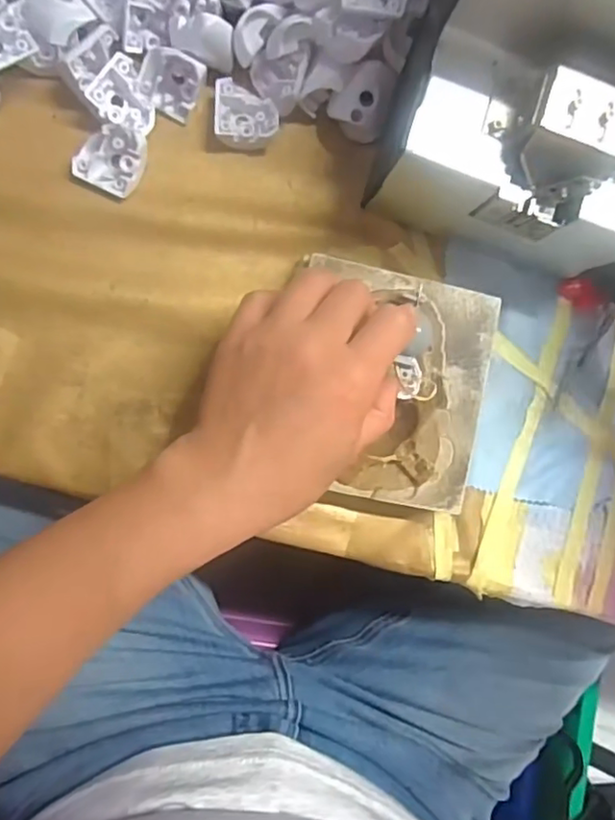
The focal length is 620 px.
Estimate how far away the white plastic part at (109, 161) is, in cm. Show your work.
Edge pixels: (80, 148), (141, 178)
Real size ≈ 3.4 cm
Size in the image = √((141 − 80)² + (178 − 148)²) = 68 px
Depth = focal length × real size ÷ size in the image = 620 × 3.4 ÷ 68 = 31.0 cm
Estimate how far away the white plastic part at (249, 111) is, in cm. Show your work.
Edge pixels: (231, 77), (231, 148)
Real size ≈ 3.7 cm
Size in the image = 148 − 77 = 71 px
Depth = focal length × real size ÷ size in the image = 620 × 3.7 ÷ 71 = 32.3 cm
